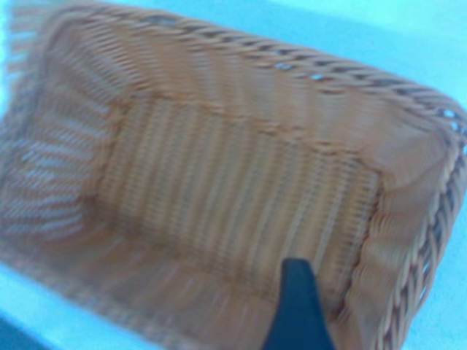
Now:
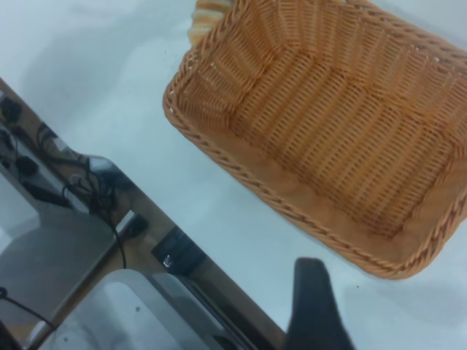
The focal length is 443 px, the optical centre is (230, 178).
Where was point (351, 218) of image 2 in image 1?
[276, 306]
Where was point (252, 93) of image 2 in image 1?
[112, 163]
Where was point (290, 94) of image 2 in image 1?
[157, 151]
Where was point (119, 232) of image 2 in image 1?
hidden
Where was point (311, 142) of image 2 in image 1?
[202, 209]
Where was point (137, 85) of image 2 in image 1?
out of view
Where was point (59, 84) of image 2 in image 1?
out of view
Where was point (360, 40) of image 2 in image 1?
[214, 69]
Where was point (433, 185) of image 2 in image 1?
[368, 236]
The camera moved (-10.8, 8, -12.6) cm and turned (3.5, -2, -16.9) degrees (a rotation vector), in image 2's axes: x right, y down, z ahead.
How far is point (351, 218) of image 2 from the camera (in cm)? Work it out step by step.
In image 1: (276, 306)
Lens distortion: small
Without the rotation = (276, 306) rotated by (-3.5, 2, 16.9) degrees = (248, 346)
Parallax in y = 346 - 218 = 128 px
Pixels from centre = 346 - 178 = 168 px
Depth = (focal length * move down - pixels from centre * move ahead) / parallax = (443 * 8 - 168 * (-12.6)) / 128 = (3544 - (-2116.8)) / 128 = 5660.8 / 128 = 44.2 cm
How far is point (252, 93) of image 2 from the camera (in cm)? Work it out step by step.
In image 1: (112, 163)
Lens distortion: small
Without the rotation = (112, 163) rotated by (-3.5, 2, 16.9) degrees = (134, 159)
Parallax in x = 134 - 252 = -118 px
Pixels from centre = 134 - 230 = -96 px
Depth = (focal length * move right - pixels from centre * move ahead) / parallax = (443 * (-10.8) - (-96) * (-12.6)) / (-118) = (-4784.4 - 1209.6) / (-118) = -5994 / (-118) = 50.8 cm
